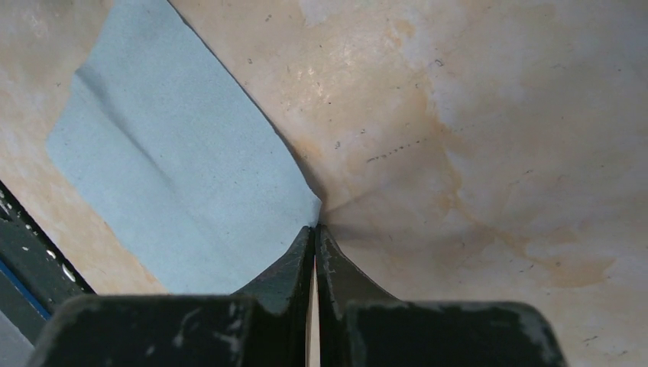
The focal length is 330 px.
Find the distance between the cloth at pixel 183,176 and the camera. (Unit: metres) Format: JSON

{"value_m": 0.163}

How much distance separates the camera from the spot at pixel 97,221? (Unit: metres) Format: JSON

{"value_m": 0.204}

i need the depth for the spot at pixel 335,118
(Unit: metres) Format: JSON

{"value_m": 0.128}

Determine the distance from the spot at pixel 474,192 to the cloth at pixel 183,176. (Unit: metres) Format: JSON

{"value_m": 0.132}

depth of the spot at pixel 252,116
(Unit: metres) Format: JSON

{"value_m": 0.139}

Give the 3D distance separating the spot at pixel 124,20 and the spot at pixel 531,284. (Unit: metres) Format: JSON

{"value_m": 0.202}

